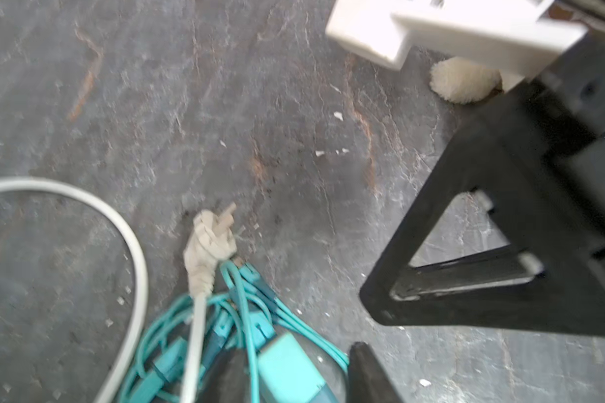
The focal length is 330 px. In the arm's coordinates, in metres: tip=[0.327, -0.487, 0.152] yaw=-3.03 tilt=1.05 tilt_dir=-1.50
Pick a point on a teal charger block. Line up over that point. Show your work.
Teal charger block: pixel (292, 384)
Going straight down, the gripper lands at: (281, 388)
Gap right in the picture ≈ 0.005 m
Gap up in the picture ≈ 0.002 m
Picture right, in the arm's axes = (cos(yaw), sin(yaw)) = (cos(-3.03), sin(-3.03)) = (-0.994, -0.111)
Picture up, in the arm's axes = (-sin(yaw), cos(yaw)) = (0.111, -0.994)
Move = gap right * picture right + gap up * picture up = 0.005 * (-0.994, -0.111) + 0.002 * (0.111, -0.994) = (-0.005, -0.003) m
Goal = tip + move = (0.327, -0.487) + (-0.005, -0.003) = (0.322, -0.490) m
Distance to move = sqrt((-0.005)^2 + (-0.003)^2) = 0.006 m
Lined up already (within 0.02 m)? 0.006 < 0.02, so yes
